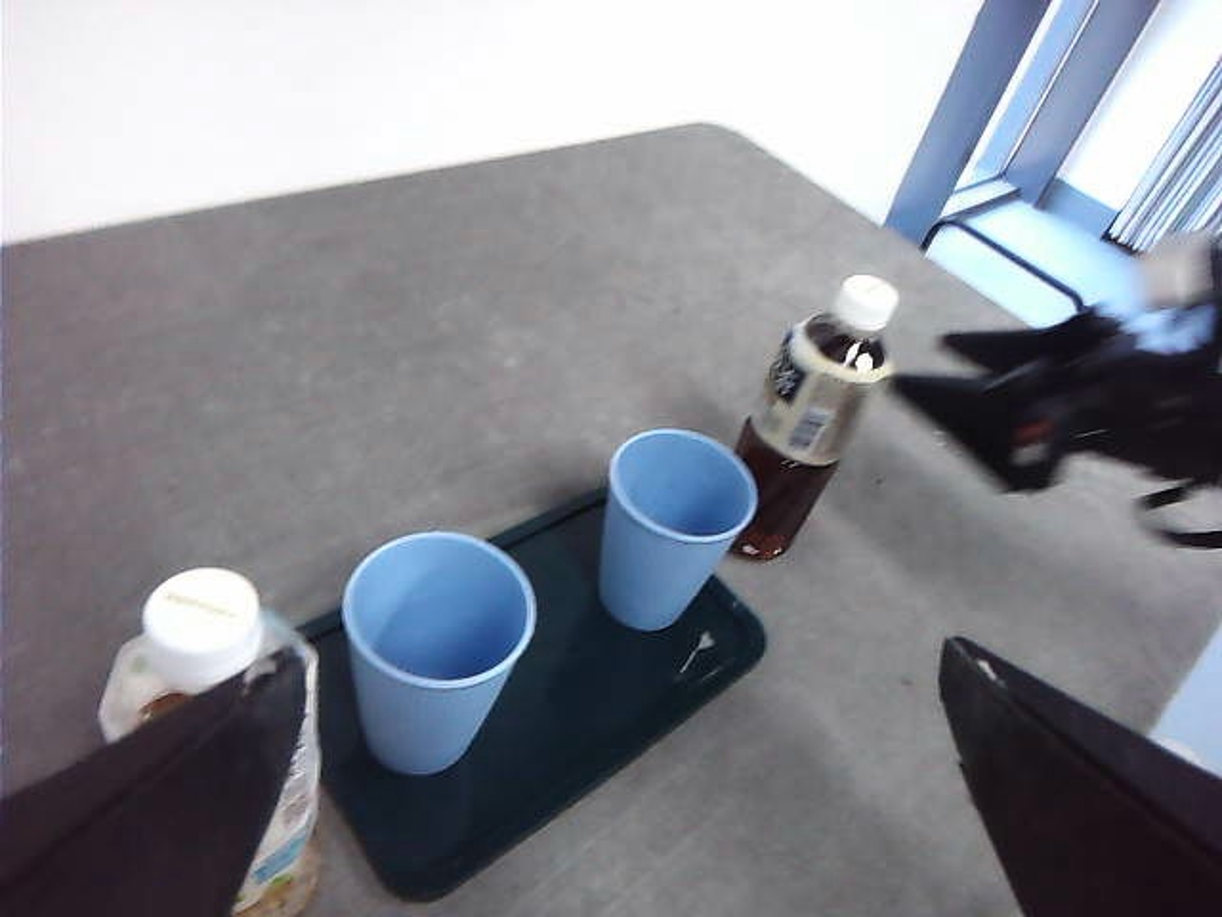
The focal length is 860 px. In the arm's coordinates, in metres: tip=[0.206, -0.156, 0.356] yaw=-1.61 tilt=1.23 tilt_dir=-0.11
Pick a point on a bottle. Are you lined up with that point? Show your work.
Bottle: pixel (829, 363)
Spot straight below the gripper: below the picture
Gap right in the picture ≈ 0.152 m
Gap up in the picture ≈ 0.343 m
Picture right, in the arm's axes = (cos(yaw), sin(yaw)) = (cos(-1.61), sin(-1.61)) = (-0.039, -0.999)
Picture up, in the arm's axes = (-sin(yaw), cos(yaw)) = (0.999, -0.039)
Move = gap right × picture right + gap up × picture up = 0.152 × (-0.039, -0.999) + 0.343 × (0.999, -0.039) = (0.337, -0.165) m
New position = tip + move = (0.206, -0.156) + (0.337, -0.165) = (0.543, -0.321) m
Distance to move = √(0.337² + (-0.165)²) = 0.375 m
Lined up (within 0.02 m)? 0.375 ≥ 0.02, so no
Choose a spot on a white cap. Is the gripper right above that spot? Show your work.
White cap: pixel (201, 616)
Spot straight below the gripper: below the picture
Gap right in the picture ≈ -0.104 m
Gap up in the picture ≈ 0.089 m
Picture right, in the arm's axes = (cos(yaw), sin(yaw)) = (cos(-1.61), sin(-1.61)) = (-0.039, -0.999)
Picture up, in the arm's axes = (-sin(yaw), cos(yaw)) = (0.999, -0.039)
Move = gap right × picture right + gap up × picture up = -0.104 × (-0.039, -0.999) + 0.089 × (0.999, -0.039) = (0.093, 0.100) m
New position = tip + move = (0.206, -0.156) + (0.093, 0.100) = (0.299, -0.056) m
Distance to move = √(0.093² + 0.100²) = 0.137 m
Lined up (within 0.02 m)? 0.137 ≥ 0.02, so no
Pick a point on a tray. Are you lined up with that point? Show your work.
Tray: pixel (596, 688)
Spot straight below the gripper: below the picture
Gap right in the picture ≈ 0.044 m
Gap up in the picture ≈ 0.225 m
Picture right, in the arm's axes = (cos(yaw), sin(yaw)) = (cos(-1.61), sin(-1.61)) = (-0.039, -0.999)
Picture up, in the arm's axes = (-sin(yaw), cos(yaw)) = (0.999, -0.039)
Move = gap right × picture right + gap up × picture up = 0.044 × (-0.039, -0.999) + 0.225 × (0.999, -0.039) = (0.223, -0.053) m
New position = tip + move = (0.206, -0.156) + (0.223, -0.053) = (0.429, -0.209) m
Distance to move = √(0.223² + (-0.053)²) = 0.229 m
Lined up (within 0.02 m)? 0.229 ≥ 0.02, so no
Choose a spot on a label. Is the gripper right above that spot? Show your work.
Label: pixel (804, 419)
Spot straight below the gripper: below the picture
Gap right in the picture ≈ 0.150 m
Gap up in the picture ≈ 0.342 m
Picture right, in the arm's axes = (cos(yaw), sin(yaw)) = (cos(-1.61), sin(-1.61)) = (-0.039, -0.999)
Picture up, in the arm's axes = (-sin(yaw), cos(yaw)) = (0.999, -0.039)
Move = gap right × picture right + gap up × picture up = 0.150 × (-0.039, -0.999) + 0.342 × (0.999, -0.039) = (0.336, -0.163) m
New position = tip + move = (0.206, -0.156) + (0.336, -0.163) = (0.542, -0.319) m
Distance to move = √(0.336² + (-0.163)²) = 0.373 m
Lined up (within 0.02 m)? 0.373 ≥ 0.02, so no
